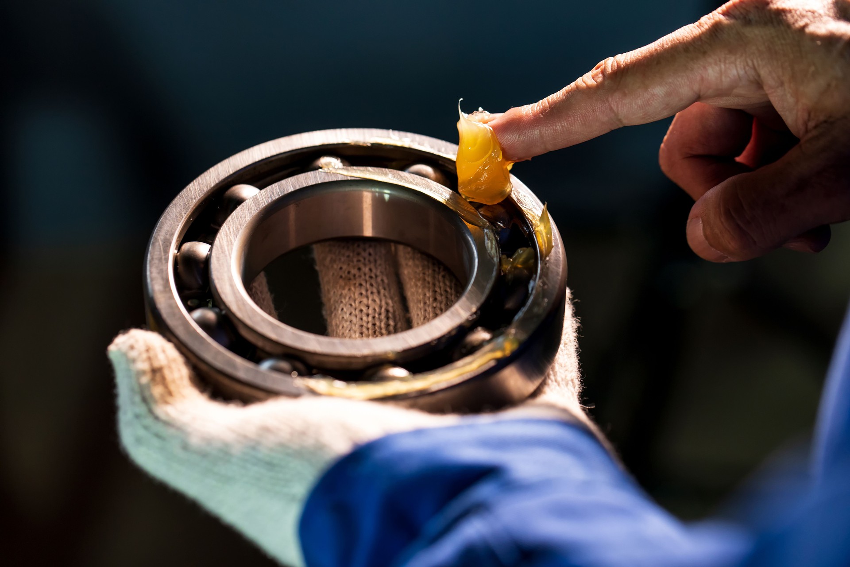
How long would the bearing bore opening be if I held it up to a ruler? Report lengths in millimetres.
Answer: 76 millimetres
Estimate how far from the lens the bearing bore opening is. Report lengths in millimetres.
Answer: 410 millimetres
